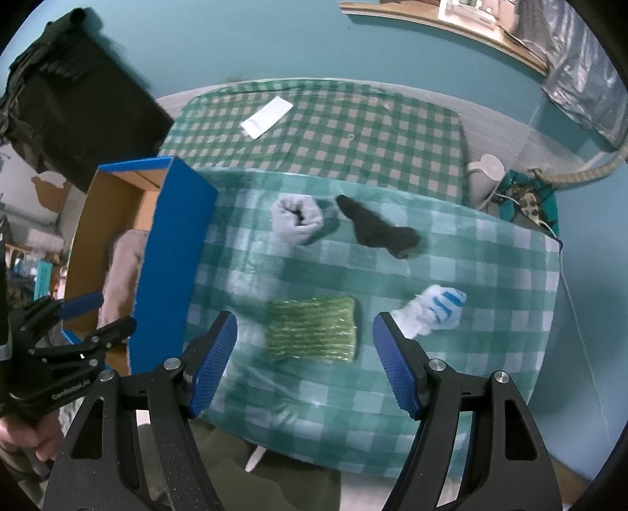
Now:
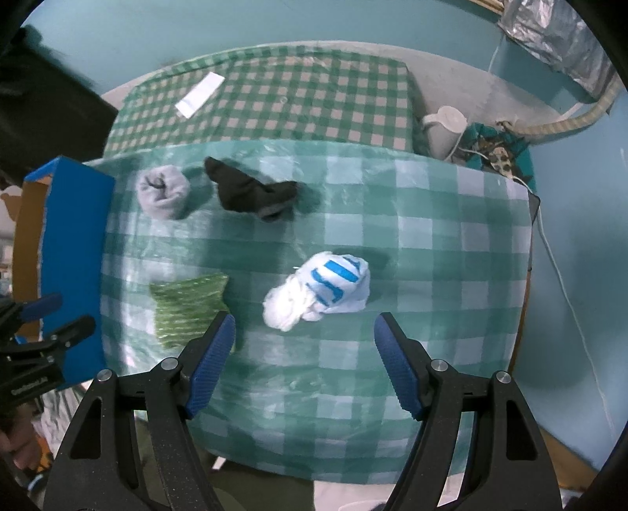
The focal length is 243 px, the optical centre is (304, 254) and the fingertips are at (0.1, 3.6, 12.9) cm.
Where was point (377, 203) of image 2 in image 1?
[465, 251]
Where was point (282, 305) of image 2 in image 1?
[408, 323]
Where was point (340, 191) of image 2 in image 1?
[441, 239]
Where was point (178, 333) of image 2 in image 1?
[298, 346]
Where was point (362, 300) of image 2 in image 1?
[456, 320]
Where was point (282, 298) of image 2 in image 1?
[410, 318]
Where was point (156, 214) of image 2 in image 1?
[288, 237]
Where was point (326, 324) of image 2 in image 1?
[426, 338]
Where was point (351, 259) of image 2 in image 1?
[457, 291]
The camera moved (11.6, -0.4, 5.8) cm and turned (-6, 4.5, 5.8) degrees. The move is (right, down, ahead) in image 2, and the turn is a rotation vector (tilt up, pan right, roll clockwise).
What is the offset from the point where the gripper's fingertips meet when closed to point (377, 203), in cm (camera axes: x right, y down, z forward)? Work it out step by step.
Same point in image 1: (465, 251)
Lens distortion: too large to triangulate
Depth: about 22.3 cm
Right of the camera: about 7.1 cm
Down from the camera: about -4.9 cm
Offset = (right, down, depth) - fingertips = (7.1, -4.9, 22.3) - (0.1, 3.6, 12.9) = (7.0, -8.5, 9.4) cm
If I closed now, would that point be between the fingertips? no
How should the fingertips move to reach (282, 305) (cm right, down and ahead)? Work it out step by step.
Same point in image 1: (408, 323)
Lens distortion: too large to triangulate
Depth: about 19.2 cm
Right of the camera: about -1.7 cm
Down from the camera: about 4.2 cm
Offset = (right, down, depth) - fingertips = (-1.7, 4.2, 19.2) - (0.1, 3.6, 12.9) = (-1.8, 0.6, 6.3) cm
If I closed now, would that point be between the fingertips? no
